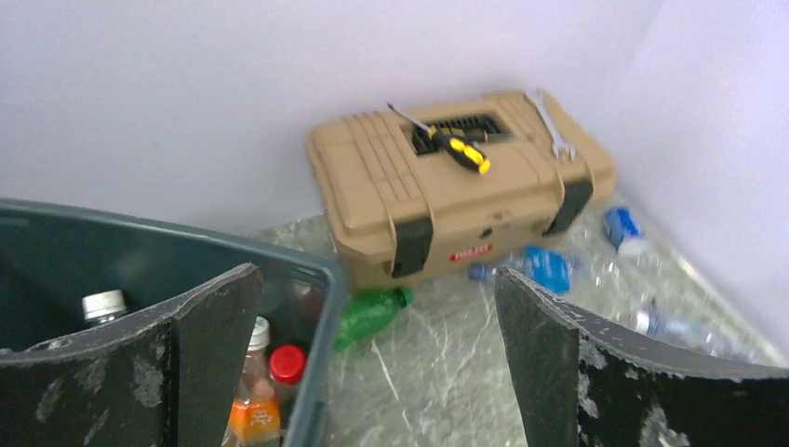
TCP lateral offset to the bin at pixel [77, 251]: 26.7 cm left
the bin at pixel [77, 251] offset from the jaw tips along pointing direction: 11.5 cm
